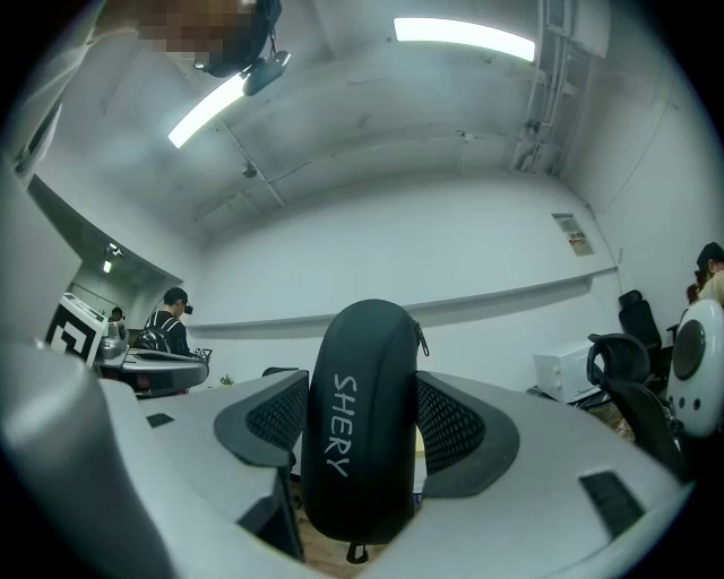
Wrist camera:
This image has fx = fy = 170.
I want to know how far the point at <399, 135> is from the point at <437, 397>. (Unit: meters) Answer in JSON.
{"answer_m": 2.33}
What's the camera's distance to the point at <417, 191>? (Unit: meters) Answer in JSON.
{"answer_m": 1.70}
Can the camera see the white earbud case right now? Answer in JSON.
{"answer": false}
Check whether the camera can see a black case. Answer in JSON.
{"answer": true}
